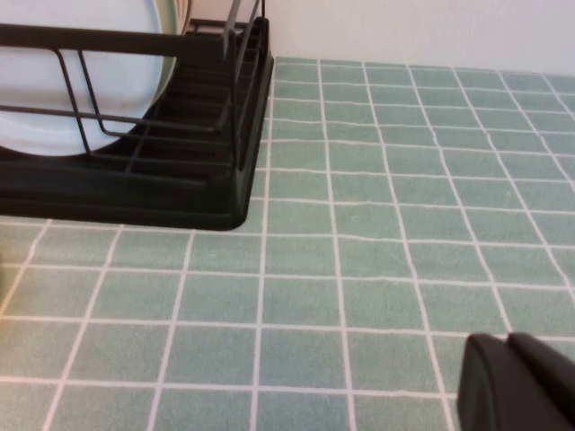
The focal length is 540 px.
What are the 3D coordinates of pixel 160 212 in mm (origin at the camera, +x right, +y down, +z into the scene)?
(-73, -6, 329)

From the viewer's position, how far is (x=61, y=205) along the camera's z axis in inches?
13.06

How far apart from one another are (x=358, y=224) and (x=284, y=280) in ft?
0.238

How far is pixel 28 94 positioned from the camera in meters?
0.347

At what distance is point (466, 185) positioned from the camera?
40.2 centimetres

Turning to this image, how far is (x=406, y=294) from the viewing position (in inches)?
12.46

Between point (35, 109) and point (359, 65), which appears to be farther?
point (359, 65)

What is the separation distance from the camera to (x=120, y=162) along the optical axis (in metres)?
0.354

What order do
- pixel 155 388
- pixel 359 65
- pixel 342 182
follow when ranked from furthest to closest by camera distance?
pixel 359 65
pixel 342 182
pixel 155 388

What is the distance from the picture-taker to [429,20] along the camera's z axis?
1.714 ft

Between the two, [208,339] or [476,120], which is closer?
[208,339]

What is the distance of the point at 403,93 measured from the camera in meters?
0.502

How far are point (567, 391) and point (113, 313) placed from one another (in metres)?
0.245

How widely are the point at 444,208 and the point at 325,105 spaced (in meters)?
0.151

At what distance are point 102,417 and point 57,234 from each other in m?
0.125

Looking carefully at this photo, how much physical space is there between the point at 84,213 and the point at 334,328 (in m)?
0.167

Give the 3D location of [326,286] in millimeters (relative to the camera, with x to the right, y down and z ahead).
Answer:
(27, 38, 317)

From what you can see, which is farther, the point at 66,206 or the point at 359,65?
the point at 359,65

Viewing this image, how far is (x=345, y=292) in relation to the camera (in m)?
0.315

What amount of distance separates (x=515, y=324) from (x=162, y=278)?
0.200 metres

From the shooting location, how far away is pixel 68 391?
258 millimetres

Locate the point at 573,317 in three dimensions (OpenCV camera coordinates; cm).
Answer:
(16.6, 5.4, 31.1)

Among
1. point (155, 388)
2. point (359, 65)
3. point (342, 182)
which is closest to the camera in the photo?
point (155, 388)
